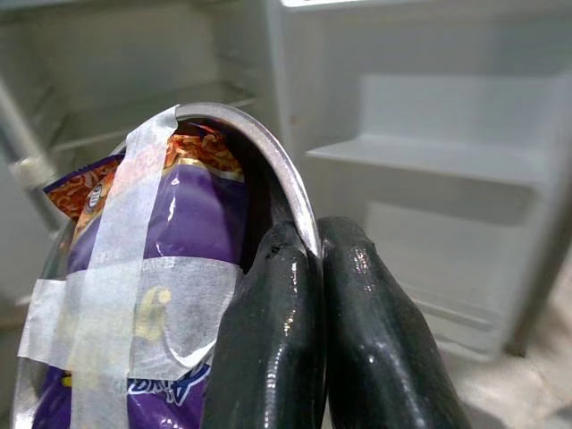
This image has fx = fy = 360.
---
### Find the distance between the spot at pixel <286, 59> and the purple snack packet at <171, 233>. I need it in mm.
402

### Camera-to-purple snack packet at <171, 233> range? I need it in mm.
116

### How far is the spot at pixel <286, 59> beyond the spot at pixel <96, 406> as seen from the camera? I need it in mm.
345

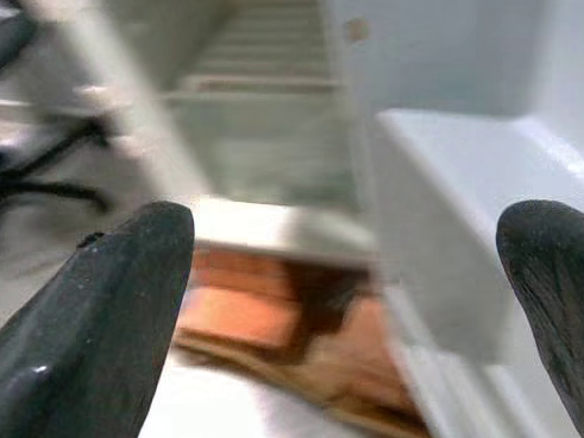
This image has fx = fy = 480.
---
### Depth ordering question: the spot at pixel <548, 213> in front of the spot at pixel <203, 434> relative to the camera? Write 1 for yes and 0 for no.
1

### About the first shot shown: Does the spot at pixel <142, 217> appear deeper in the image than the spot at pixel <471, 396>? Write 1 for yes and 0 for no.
0

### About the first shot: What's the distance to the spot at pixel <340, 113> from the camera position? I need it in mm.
523

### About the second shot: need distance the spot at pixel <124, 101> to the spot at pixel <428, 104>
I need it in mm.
445

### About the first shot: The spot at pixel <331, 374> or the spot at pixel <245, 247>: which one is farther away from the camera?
spot at pixel <245, 247>

